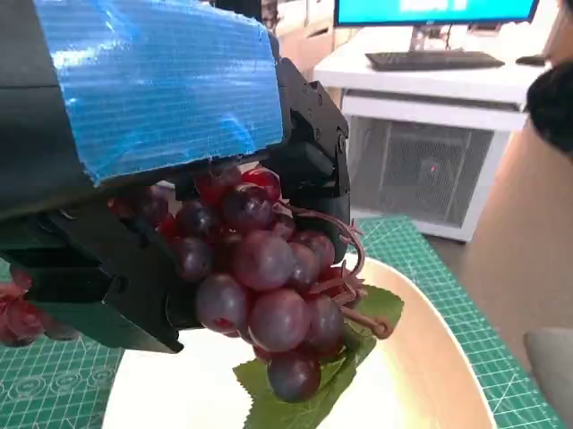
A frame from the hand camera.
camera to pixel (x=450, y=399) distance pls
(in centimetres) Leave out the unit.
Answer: 23.6
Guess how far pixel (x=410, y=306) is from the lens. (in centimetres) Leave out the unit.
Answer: 28.7
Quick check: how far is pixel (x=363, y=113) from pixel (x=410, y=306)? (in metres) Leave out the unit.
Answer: 0.910
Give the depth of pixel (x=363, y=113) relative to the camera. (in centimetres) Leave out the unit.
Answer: 109.5
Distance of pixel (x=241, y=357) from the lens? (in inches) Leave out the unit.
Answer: 11.5
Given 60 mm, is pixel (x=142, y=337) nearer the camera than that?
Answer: no
